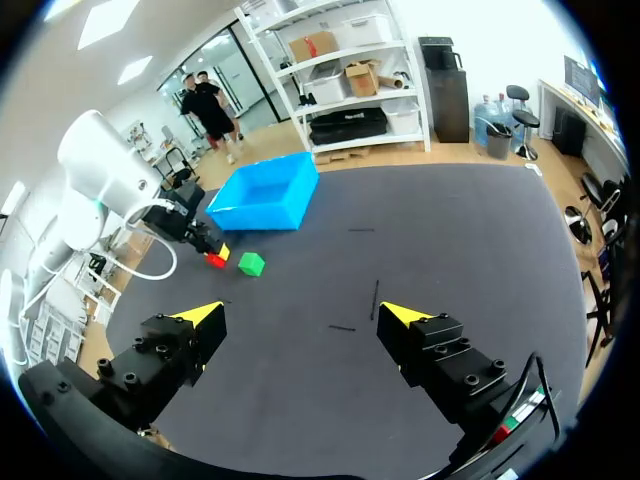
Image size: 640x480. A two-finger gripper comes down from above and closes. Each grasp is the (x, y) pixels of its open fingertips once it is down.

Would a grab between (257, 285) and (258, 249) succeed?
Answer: Yes

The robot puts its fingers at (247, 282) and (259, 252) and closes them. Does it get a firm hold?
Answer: Yes

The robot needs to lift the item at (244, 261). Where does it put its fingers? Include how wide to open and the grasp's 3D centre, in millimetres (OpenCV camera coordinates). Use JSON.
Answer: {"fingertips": [[249, 281], [258, 253]], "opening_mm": 60, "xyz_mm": [-98, 61, 371]}

